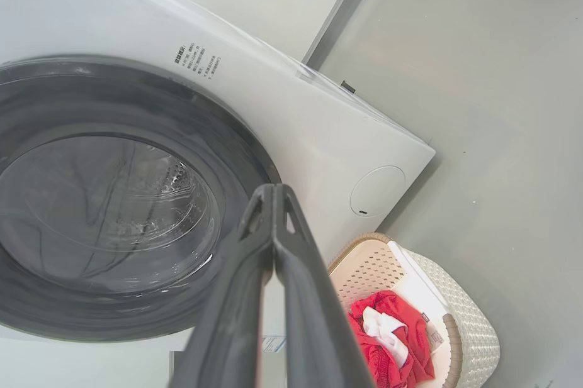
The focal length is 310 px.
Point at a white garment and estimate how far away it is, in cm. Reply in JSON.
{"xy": [380, 324], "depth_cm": 50.1}
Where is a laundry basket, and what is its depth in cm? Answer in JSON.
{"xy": [375, 267], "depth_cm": 49.3}
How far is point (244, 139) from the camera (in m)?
0.406
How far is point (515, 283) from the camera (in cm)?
39.7
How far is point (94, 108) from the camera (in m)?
0.342
